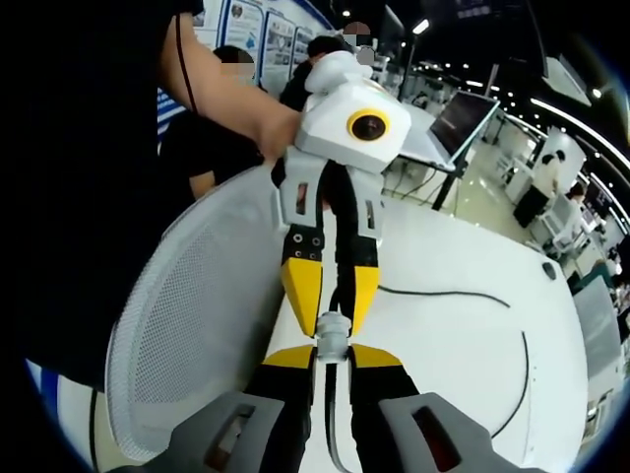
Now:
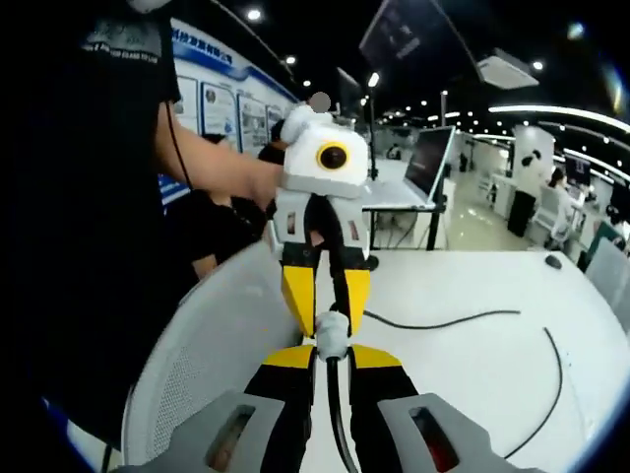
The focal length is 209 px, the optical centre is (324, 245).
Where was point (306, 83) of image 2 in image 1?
[346, 13]
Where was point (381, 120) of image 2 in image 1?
[416, 67]
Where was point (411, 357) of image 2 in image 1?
[393, 322]
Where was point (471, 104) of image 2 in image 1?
[514, 87]
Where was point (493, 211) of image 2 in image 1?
[504, 191]
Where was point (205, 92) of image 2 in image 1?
[231, 6]
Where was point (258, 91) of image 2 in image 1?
[291, 11]
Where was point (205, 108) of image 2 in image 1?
[228, 22]
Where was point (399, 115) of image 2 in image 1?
[436, 68]
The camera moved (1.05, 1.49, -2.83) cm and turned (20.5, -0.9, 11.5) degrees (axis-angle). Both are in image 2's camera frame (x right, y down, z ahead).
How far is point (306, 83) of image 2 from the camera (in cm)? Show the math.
Same point in image 1: (346, 13)
Lens distortion: too large to triangulate
Depth ≈ 332.2 cm
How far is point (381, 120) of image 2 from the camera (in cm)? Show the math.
Same point in image 1: (416, 67)
Lens distortion: too large to triangulate
Depth ≈ 443.7 cm
